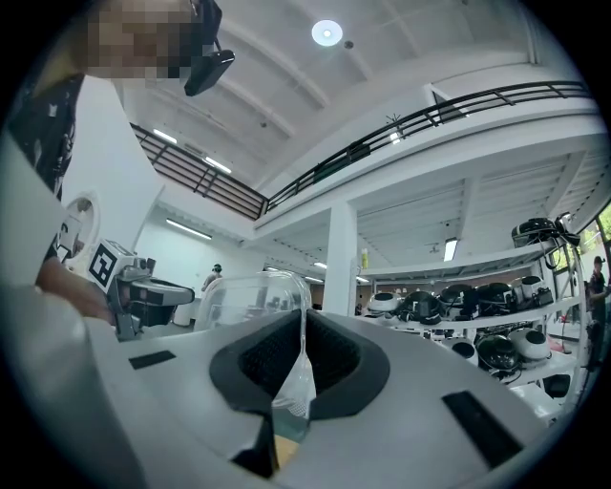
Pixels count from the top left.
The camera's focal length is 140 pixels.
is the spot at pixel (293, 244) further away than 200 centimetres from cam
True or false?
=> True.
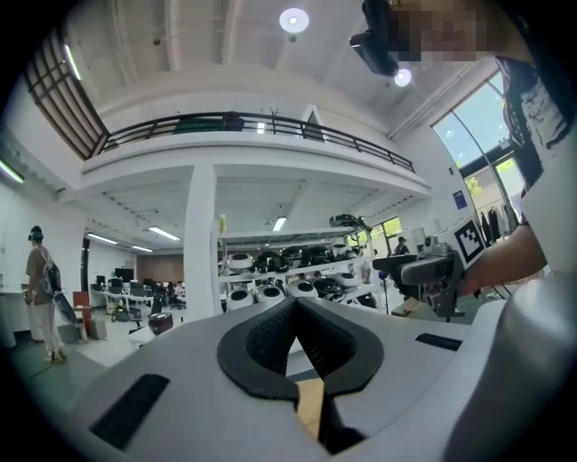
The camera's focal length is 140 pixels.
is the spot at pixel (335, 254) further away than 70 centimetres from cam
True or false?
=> True.
